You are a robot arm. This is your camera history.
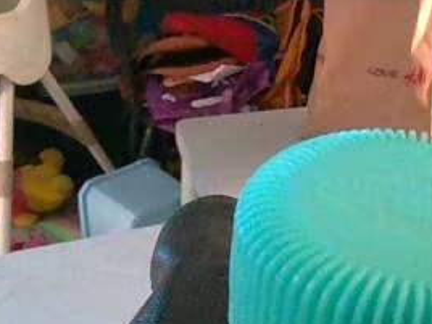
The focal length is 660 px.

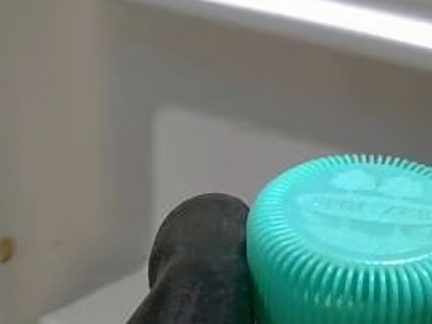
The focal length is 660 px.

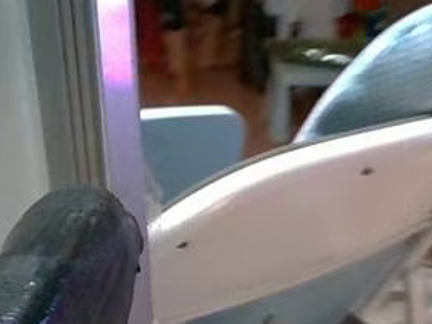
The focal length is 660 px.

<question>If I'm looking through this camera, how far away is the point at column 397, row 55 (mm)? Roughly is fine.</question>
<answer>Roughly 495 millimetres.</answer>
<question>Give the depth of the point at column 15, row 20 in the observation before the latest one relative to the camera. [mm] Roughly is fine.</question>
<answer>Looks like 298 millimetres.</answer>
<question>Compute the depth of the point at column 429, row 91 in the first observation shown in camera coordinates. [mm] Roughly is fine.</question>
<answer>Close to 1112 millimetres.</answer>
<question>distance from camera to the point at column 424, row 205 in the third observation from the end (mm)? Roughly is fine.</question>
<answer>61 millimetres.</answer>
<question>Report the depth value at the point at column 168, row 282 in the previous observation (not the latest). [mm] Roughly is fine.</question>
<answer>About 73 millimetres from the camera.</answer>
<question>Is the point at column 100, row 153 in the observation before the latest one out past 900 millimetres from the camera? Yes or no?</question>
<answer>No.</answer>
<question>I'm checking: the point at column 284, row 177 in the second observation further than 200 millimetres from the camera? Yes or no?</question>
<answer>No.</answer>
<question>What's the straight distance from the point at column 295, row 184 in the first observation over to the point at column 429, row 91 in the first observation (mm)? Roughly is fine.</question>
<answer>Straight line: 1118 millimetres.</answer>
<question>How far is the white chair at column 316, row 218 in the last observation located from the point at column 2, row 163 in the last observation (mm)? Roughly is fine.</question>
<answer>Around 268 millimetres, point to point.</answer>
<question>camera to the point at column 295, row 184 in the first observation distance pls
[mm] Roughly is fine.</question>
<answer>Depth: 64 millimetres.</answer>
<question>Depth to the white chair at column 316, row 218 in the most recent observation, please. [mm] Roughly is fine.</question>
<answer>The camera is 515 millimetres from the white chair at column 316, row 218 in the most recent observation.</answer>
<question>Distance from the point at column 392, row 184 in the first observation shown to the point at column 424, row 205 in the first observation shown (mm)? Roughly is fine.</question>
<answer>It's about 4 millimetres.</answer>
